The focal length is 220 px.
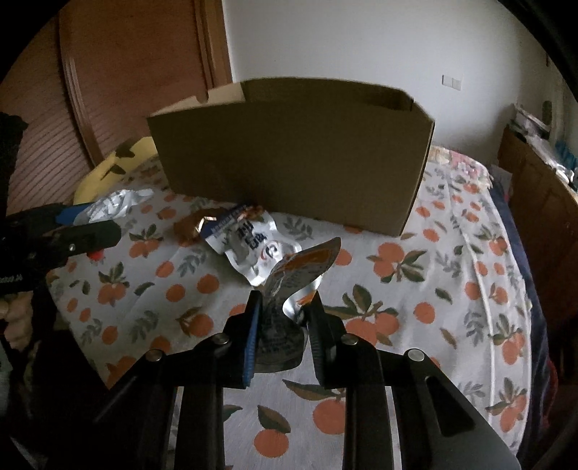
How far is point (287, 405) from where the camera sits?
11.4 cm

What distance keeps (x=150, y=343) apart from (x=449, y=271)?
280 millimetres

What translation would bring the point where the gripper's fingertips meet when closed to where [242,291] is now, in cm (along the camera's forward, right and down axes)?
(5.0, -3.5, 0.6)

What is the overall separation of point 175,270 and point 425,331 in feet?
0.752

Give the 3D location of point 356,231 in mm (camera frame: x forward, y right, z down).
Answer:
(219, 74, -9)

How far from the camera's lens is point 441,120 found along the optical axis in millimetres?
1296

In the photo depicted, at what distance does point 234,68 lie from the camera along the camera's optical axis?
5.462 feet

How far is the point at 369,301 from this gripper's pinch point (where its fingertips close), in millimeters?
78

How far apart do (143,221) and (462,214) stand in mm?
434

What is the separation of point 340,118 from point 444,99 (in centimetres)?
191.7

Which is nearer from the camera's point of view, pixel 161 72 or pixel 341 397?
pixel 341 397

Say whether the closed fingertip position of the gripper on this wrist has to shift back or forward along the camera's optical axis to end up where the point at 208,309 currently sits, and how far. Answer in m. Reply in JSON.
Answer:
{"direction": "forward", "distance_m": 0.039}

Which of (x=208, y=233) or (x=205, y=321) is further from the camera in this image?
(x=208, y=233)

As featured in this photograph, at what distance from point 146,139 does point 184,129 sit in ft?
1.687

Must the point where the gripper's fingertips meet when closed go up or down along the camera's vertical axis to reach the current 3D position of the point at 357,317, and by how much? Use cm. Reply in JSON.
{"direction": "down", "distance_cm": 2.3}

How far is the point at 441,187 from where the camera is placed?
0.273 meters

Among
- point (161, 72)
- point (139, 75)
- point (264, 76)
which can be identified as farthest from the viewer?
point (264, 76)

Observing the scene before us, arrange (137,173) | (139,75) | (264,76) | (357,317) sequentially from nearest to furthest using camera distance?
(357,317)
(137,173)
(139,75)
(264,76)

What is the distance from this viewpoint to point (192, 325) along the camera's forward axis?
15.8cm

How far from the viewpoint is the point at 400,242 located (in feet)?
0.671

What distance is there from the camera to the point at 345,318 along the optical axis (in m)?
0.157

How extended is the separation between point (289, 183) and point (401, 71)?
1.842 meters

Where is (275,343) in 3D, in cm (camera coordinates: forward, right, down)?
(10.5, -0.4, 5.3)

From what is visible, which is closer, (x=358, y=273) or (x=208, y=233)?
(x=358, y=273)

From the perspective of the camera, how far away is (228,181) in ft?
0.786

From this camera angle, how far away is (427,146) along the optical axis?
134 mm

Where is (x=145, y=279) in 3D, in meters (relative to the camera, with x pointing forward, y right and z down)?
(0.190, -0.138, 0.040)
